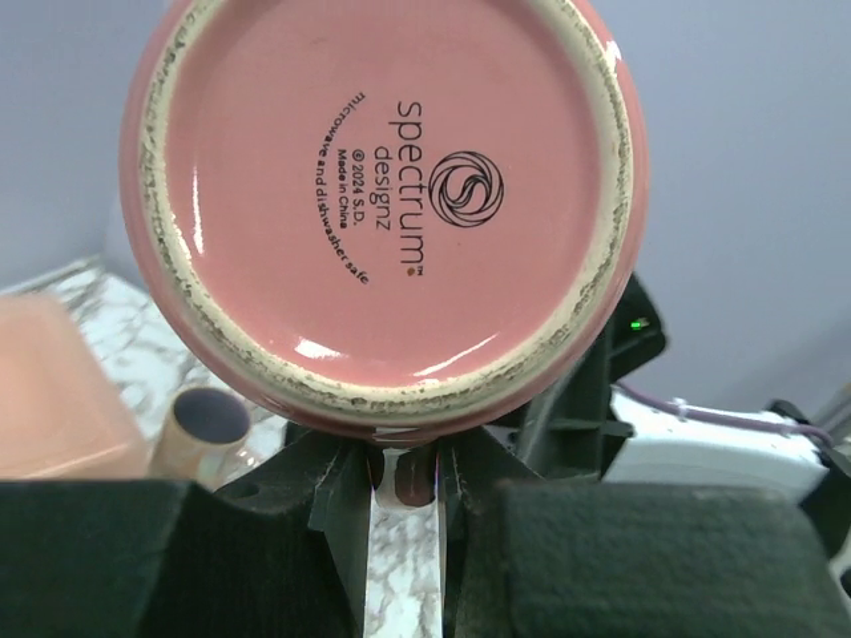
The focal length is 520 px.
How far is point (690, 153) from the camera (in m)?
0.615
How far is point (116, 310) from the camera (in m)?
0.758
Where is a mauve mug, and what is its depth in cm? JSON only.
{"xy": [386, 198], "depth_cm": 8.7}
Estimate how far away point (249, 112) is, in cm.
8.5
